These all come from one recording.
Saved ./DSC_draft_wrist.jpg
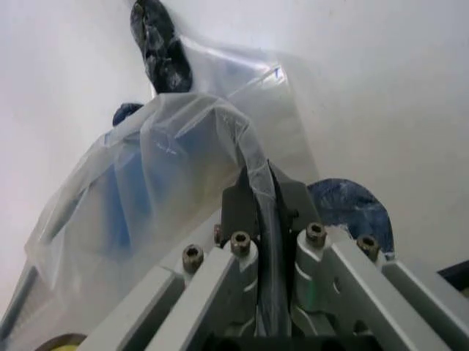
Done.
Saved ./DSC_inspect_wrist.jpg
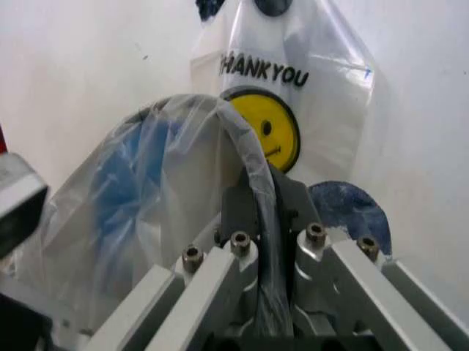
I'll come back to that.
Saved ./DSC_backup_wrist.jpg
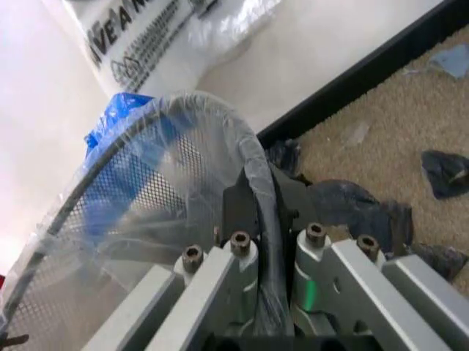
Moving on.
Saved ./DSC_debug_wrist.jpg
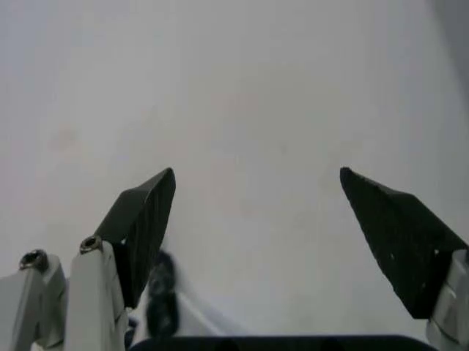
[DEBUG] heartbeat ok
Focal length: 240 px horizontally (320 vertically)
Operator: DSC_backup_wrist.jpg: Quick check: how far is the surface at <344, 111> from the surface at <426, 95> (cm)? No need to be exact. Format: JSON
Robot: {"estimate_cm": 11}
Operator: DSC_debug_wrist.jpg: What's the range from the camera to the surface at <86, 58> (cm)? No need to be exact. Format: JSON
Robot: {"estimate_cm": 43}
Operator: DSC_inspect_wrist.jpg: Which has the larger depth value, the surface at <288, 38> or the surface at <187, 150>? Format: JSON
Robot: {"estimate": "surface at <288, 38>"}
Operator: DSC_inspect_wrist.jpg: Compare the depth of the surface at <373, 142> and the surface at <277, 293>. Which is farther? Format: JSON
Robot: {"estimate": "surface at <373, 142>"}
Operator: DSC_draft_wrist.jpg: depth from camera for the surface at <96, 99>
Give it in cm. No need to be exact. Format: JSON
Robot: {"estimate_cm": 39}
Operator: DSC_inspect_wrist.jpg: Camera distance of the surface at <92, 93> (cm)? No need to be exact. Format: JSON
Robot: {"estimate_cm": 52}
